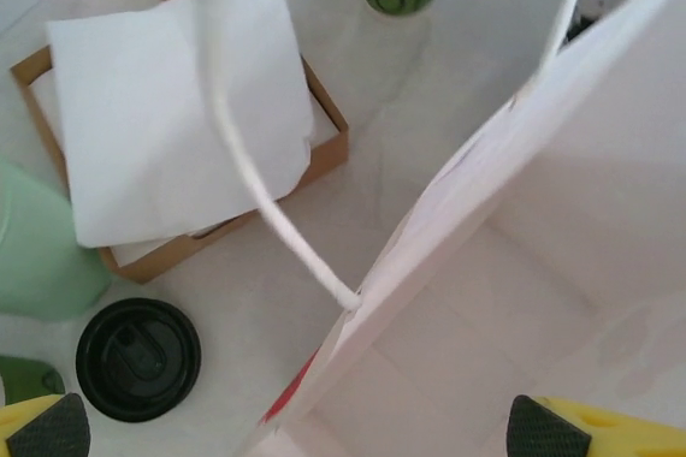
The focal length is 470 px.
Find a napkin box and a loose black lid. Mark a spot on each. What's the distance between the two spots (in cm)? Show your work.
Napkin box: pixel (175, 108), depth ≈ 38.2 cm
Loose black lid: pixel (139, 357), depth ≈ 36.1 cm
Offset in the image plane ≈ 19.8 cm
Depth offset = 38.2 - 36.1 = 2.1 cm
Distance = sqrt(offset in the image plane^2 + depth offset^2) = sqrt(19.8^2 + 2.1^2) = 19.9 cm
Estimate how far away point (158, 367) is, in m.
0.361
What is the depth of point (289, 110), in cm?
34.5
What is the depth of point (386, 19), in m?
0.431
